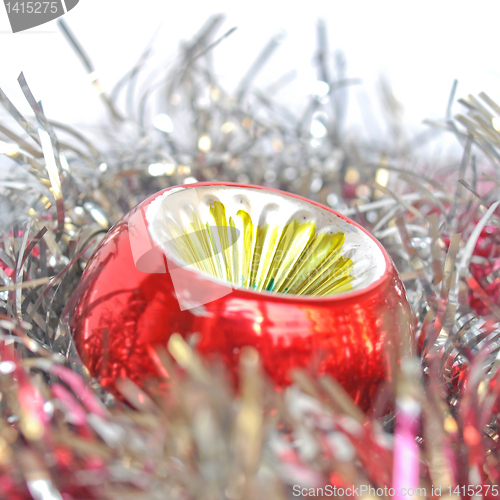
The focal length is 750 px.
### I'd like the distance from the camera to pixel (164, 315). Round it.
0.13m from the camera.

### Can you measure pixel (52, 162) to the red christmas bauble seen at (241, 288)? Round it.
Best guess: 0.05m.

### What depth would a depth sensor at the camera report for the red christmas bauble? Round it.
Roughly 0.13m from the viewpoint.

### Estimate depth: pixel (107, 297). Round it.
0.13m or so.

